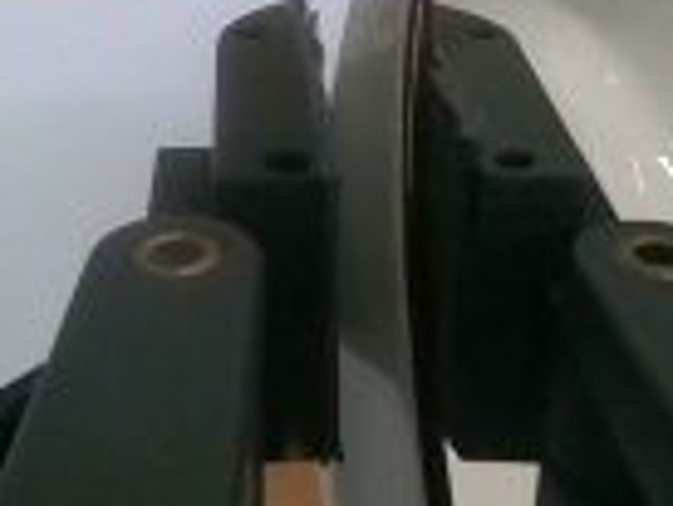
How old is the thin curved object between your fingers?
I can't tell from the photo.

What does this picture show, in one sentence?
It shows a close-up of my dark gripper fingers on either side of a thin, curved, pale grey object, against a whitish background.

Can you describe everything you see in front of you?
Two dark gripper fingers with round holes reach in from the lower left and right, with brass-coloured rings at their joints. Between them stands a thin, curved, pale grey object with a dark reddish edge. Behind are a pale, plain area on the left and a shiny whitish surface on the right, with a small orange-brown patch near the bottom.

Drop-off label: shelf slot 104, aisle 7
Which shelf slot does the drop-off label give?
Slot 104

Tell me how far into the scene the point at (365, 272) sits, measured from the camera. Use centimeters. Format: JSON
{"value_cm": 9.5}

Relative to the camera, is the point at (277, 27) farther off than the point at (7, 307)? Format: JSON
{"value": false}

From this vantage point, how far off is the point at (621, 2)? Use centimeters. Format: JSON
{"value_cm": 20.1}

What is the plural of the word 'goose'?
Geese

